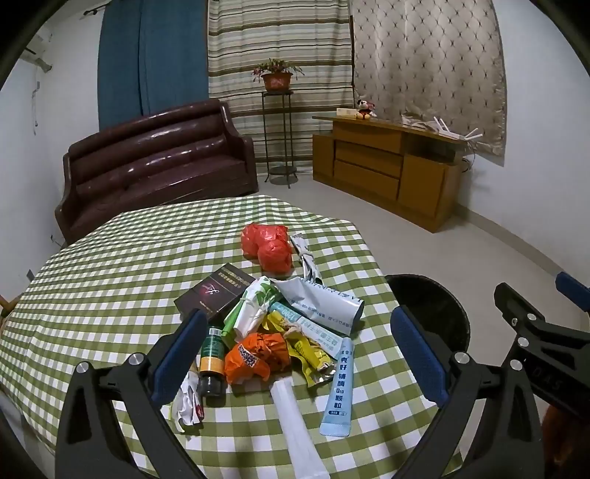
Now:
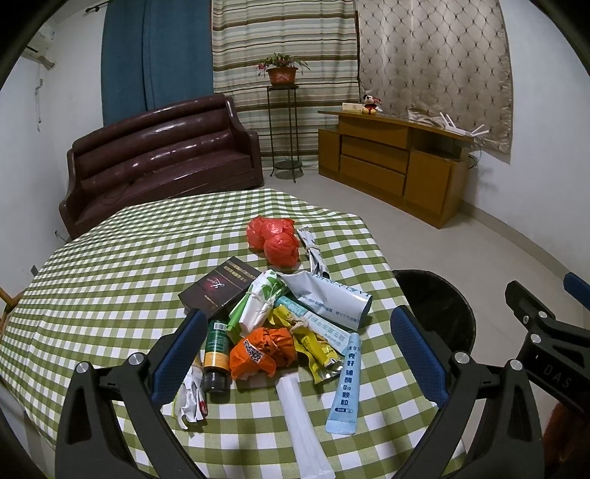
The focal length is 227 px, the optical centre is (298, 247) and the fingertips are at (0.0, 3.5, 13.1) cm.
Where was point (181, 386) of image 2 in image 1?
[178, 390]
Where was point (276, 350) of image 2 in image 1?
[269, 355]
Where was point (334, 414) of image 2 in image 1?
[327, 417]
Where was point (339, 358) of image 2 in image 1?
[331, 362]
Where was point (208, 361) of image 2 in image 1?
[203, 365]
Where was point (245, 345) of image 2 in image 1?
[239, 350]
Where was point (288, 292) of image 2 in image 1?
[282, 298]
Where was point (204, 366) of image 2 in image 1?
[200, 370]
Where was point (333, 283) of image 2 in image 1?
[326, 289]
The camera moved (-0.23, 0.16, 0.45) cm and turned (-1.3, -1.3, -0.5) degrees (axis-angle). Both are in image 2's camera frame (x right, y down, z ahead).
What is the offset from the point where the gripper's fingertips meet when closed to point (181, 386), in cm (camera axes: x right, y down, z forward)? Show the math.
In image 1: (178, 390)
Lens distortion: too large to triangulate
Depth ~ 15.3 cm
Right of the camera ~ -10.4 cm
Down from the camera ~ 12.4 cm
From the fingertips = (right, down, depth) - fingertips = (-10.4, 12.4, 15.3) - (0.0, 3.5, 13.1) = (-10.4, 8.9, 2.2) cm
Between the fingers? no
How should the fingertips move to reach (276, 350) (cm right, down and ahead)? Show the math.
In image 1: (269, 355)
Lens distortion: small
Without the rotation = (269, 355) rotated by (1.3, 1.3, 0.5) degrees = (274, 348)
Shift in x = 274 - 276 = -2 px, too small to triangulate
Depth ~ 15.9 cm
Right of the camera ~ -1.7 cm
Down from the camera ~ 7.8 cm
From the fingertips = (right, down, depth) - fingertips = (-1.7, 7.8, 15.9) - (0.0, 3.5, 13.1) = (-1.7, 4.3, 2.8) cm
Between the fingers? no
